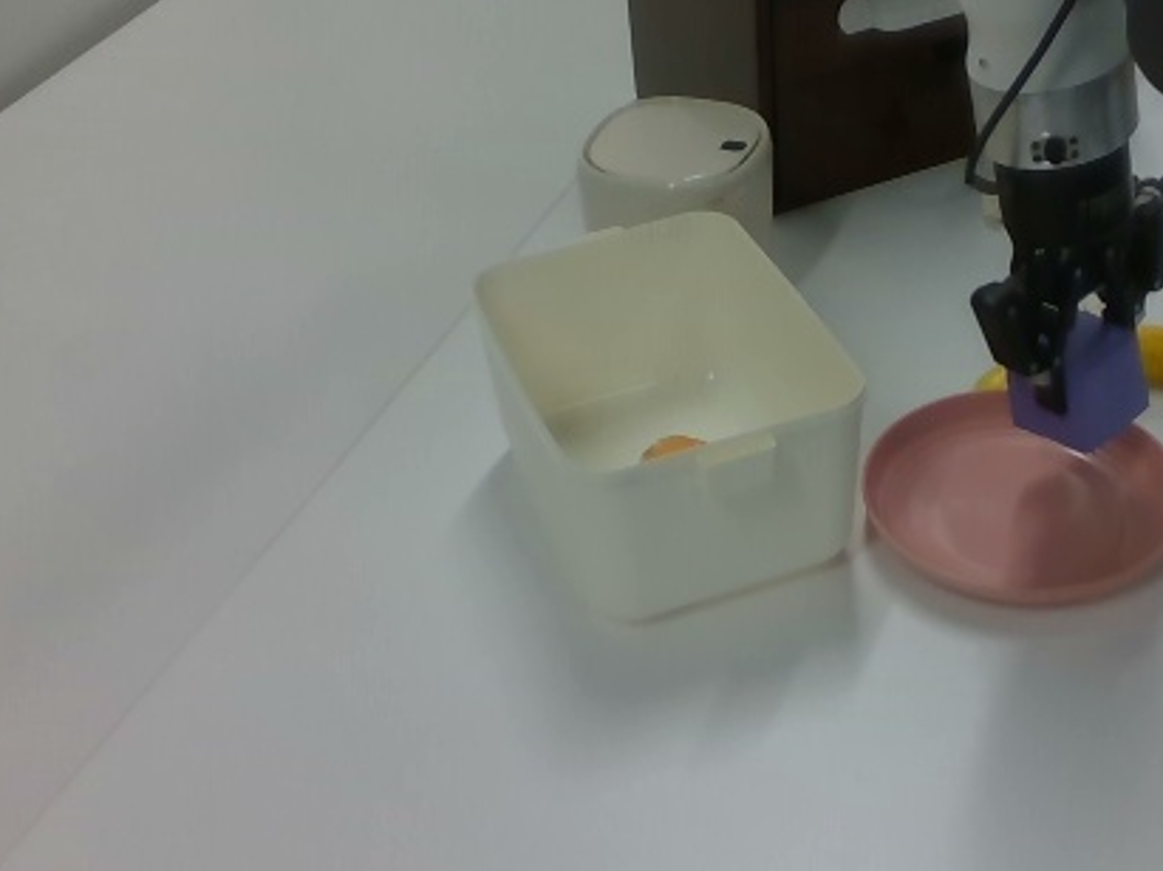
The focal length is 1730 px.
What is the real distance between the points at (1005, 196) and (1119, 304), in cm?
12.6
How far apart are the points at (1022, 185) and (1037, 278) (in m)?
0.060
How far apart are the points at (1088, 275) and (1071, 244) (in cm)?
5.1
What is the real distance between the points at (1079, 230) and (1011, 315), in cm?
6.1
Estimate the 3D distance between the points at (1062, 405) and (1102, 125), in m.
0.194
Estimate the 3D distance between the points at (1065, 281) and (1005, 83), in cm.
13.8
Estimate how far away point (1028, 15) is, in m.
0.867
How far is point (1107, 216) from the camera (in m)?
0.946
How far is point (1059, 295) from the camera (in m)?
0.987
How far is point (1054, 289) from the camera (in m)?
0.985
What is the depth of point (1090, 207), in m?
0.939
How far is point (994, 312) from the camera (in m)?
0.970
